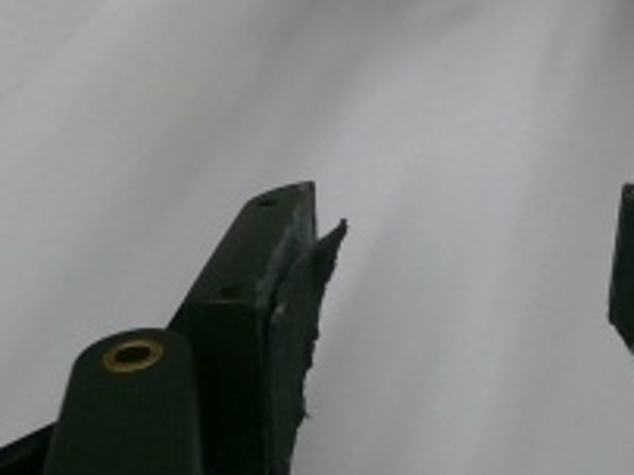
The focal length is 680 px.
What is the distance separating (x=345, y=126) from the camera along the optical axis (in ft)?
0.82

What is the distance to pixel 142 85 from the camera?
261 mm

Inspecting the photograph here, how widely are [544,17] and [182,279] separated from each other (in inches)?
7.12

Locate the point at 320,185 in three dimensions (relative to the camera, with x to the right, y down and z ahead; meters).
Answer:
(0.002, -0.018, 0.240)

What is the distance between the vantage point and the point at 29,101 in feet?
0.85

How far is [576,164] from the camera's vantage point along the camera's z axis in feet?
0.79

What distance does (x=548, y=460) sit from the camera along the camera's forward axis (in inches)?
7.73

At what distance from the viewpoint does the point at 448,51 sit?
26.5cm

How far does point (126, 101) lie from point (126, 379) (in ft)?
0.68

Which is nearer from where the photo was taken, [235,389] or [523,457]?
[235,389]

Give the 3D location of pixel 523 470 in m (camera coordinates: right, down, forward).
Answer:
(0.060, 0.068, 0.196)

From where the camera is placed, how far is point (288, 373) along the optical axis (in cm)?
8.3

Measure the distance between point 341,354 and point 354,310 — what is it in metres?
0.01

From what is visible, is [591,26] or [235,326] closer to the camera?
[235,326]

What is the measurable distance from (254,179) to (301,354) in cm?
15.8

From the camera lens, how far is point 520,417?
20.2 centimetres

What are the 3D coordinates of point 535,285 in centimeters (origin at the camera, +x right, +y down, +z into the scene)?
(7.3, 1.6, 22.0)

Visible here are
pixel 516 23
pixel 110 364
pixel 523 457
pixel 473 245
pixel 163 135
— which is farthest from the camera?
pixel 516 23

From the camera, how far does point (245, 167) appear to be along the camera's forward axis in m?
0.24

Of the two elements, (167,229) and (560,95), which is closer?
(167,229)

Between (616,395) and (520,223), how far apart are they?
0.06 m

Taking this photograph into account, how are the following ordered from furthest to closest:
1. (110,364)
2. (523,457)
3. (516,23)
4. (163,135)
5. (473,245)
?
(516,23) → (163,135) → (473,245) → (523,457) → (110,364)
